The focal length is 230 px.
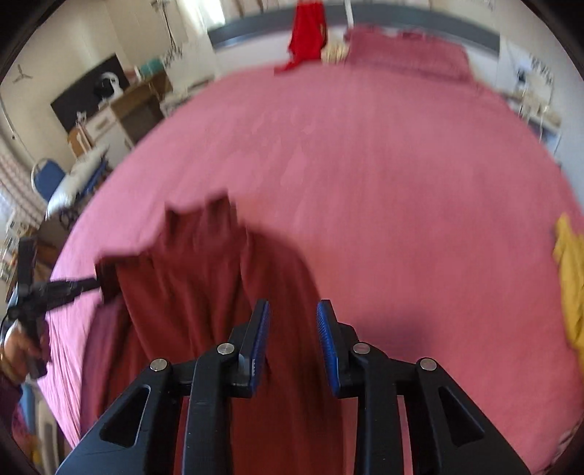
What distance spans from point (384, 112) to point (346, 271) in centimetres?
46.3

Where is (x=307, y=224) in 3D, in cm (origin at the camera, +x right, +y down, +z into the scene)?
(2.6, -3.0, 32.2)

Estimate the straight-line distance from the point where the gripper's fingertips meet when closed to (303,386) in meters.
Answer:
0.12

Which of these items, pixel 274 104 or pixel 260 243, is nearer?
pixel 260 243

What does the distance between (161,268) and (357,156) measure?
0.38 meters

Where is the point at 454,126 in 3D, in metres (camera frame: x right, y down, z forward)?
(0.420, -0.304, 0.399)

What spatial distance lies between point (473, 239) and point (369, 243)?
16.4 cm

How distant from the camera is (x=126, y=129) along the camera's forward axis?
1.28 metres

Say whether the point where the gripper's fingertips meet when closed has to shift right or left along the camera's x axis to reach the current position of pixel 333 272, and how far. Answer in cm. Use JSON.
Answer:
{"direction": "right", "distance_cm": 5.2}

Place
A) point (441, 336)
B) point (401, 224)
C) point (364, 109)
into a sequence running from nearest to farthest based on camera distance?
point (441, 336) → point (401, 224) → point (364, 109)

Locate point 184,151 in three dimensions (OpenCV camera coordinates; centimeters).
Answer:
(-30.7, -27.5, 56.4)

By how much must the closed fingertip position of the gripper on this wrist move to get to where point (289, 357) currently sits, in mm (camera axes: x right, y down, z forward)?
(-1, 77, 80)

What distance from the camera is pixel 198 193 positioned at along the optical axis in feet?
1.40

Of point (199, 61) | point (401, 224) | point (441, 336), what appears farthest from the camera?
point (199, 61)

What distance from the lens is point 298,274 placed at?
0.27 metres

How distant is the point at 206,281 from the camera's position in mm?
271

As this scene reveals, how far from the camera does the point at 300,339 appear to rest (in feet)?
0.73

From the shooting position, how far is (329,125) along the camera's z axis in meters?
0.47

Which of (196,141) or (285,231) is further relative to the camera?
(196,141)

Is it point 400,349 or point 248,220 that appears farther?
point 248,220

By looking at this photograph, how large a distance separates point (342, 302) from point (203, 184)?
364 mm

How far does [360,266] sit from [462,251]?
0.15 meters

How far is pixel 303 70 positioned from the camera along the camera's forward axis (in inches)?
33.01

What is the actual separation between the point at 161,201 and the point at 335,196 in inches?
15.07

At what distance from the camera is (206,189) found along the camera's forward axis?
425 millimetres

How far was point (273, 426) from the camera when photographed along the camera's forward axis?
0.547 ft

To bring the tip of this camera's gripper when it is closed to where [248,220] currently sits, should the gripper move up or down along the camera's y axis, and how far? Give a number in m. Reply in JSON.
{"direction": "up", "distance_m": 0.076}
